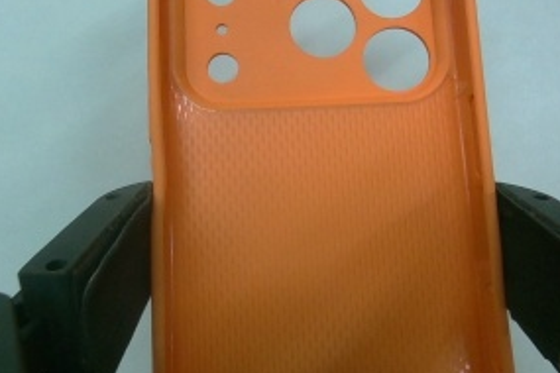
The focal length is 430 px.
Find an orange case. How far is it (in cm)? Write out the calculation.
Position in the image: (329, 303)
Opposite edges: (155, 183), (491, 178)
Size in pixels = √((491 - 155)² + (183 - 178)²) = 336 px
Real size ≈ 6.8 cm
Depth = focal length · real size / size in pixels = 430 · 6.8 / 336 = 8.7 cm
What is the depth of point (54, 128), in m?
0.154
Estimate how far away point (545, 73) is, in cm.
15.9
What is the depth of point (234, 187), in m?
0.091
